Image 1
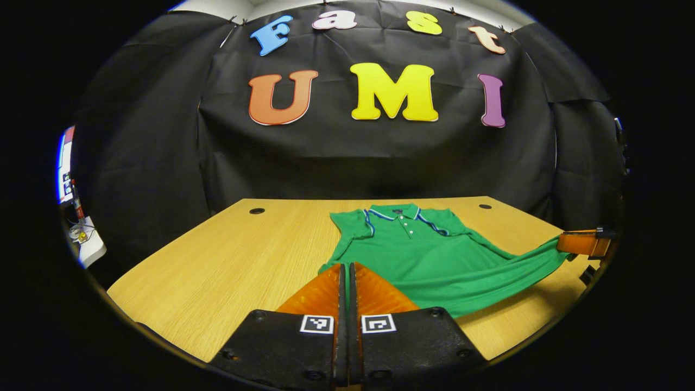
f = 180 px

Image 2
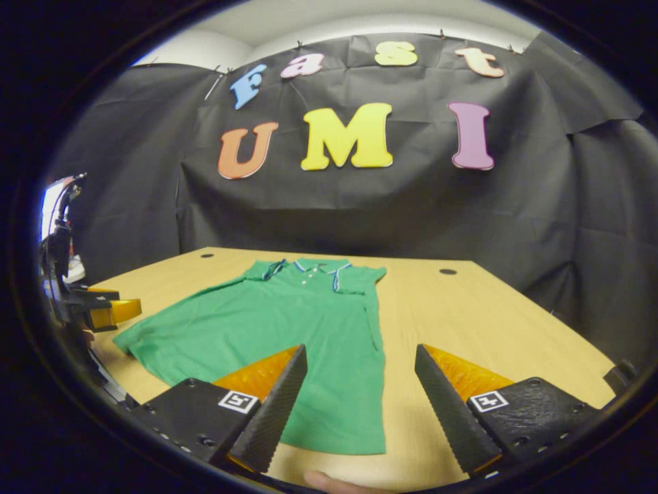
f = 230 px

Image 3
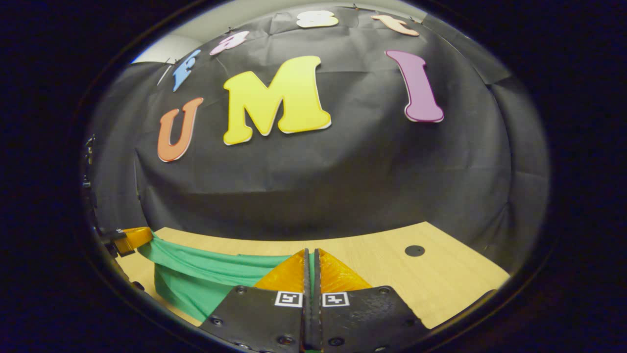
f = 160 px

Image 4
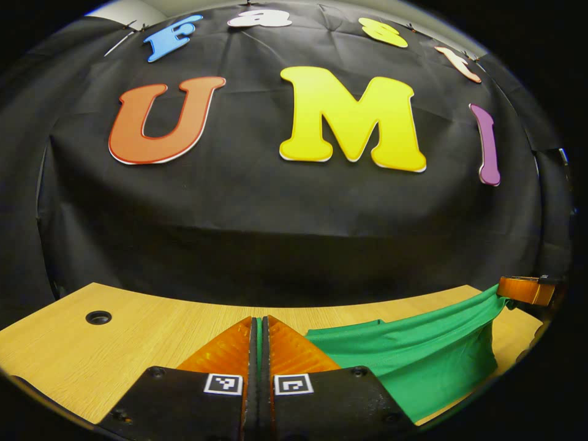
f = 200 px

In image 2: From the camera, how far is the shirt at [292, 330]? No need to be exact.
32 centimetres.
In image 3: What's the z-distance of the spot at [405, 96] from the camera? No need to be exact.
34 centimetres.
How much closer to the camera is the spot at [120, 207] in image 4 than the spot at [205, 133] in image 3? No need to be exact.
11 centimetres.
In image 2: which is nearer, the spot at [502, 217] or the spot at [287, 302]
The spot at [287, 302].
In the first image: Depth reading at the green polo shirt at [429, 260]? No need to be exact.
27 centimetres.
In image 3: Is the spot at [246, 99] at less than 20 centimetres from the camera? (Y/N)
N.
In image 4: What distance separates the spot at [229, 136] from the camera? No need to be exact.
37 centimetres.
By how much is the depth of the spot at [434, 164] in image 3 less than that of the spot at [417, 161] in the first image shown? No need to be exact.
26 centimetres.
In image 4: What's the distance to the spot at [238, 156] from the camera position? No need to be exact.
38 centimetres.
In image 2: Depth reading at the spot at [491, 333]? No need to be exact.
25 centimetres.
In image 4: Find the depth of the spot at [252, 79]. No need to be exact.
37 centimetres.
